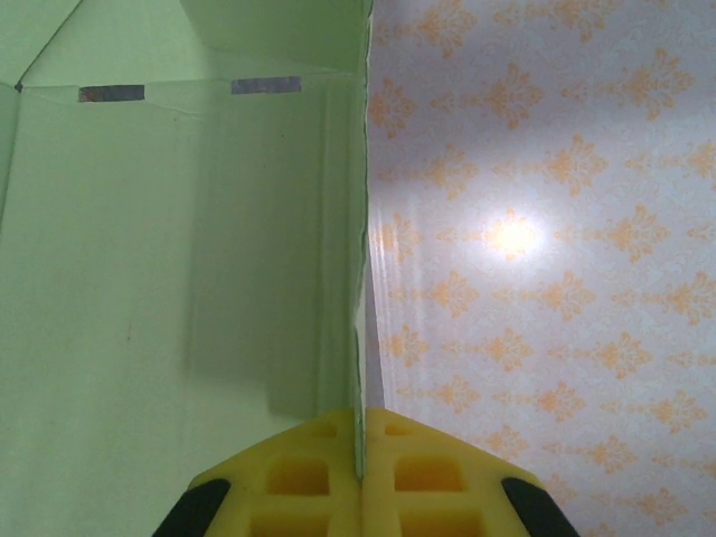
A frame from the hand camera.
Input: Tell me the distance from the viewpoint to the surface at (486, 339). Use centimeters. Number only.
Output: 52.6
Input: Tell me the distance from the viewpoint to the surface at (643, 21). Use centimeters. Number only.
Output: 37.9
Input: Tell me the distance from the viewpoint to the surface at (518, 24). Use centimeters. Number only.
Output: 40.4
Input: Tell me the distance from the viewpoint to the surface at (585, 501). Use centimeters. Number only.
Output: 56.7
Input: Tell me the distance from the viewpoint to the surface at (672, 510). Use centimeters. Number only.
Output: 53.5
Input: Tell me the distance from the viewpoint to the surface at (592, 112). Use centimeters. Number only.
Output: 41.3
